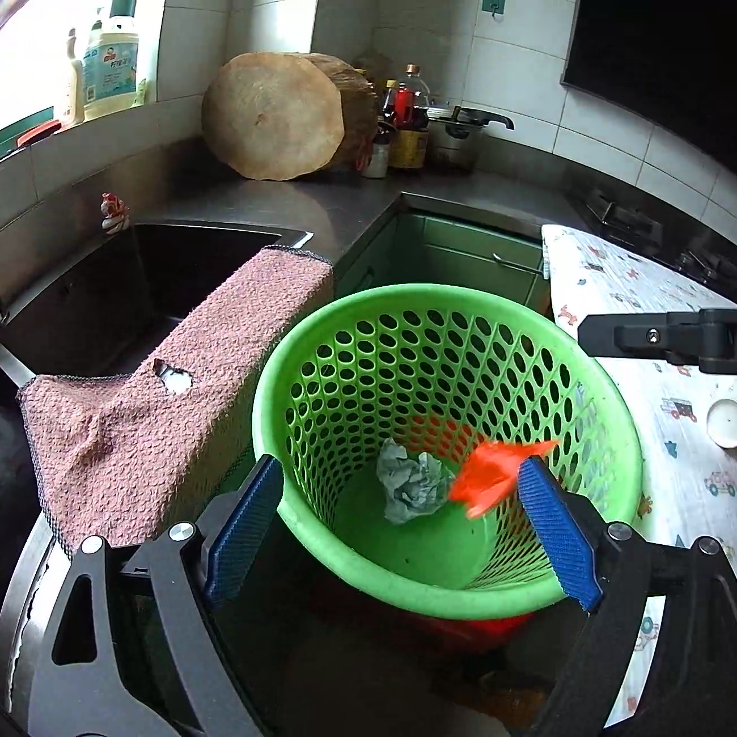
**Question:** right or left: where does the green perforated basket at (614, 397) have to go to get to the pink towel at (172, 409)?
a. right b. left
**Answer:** b.

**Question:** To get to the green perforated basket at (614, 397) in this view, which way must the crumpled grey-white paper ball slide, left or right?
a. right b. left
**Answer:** a.

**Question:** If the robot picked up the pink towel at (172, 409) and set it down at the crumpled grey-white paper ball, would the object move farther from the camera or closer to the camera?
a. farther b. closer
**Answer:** a.

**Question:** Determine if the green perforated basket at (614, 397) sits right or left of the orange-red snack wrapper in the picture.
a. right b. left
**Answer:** a.

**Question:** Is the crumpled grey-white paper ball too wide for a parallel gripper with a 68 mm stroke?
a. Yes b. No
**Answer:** a.

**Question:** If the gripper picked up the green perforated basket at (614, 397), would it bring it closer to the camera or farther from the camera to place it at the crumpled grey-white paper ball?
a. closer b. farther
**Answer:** b.

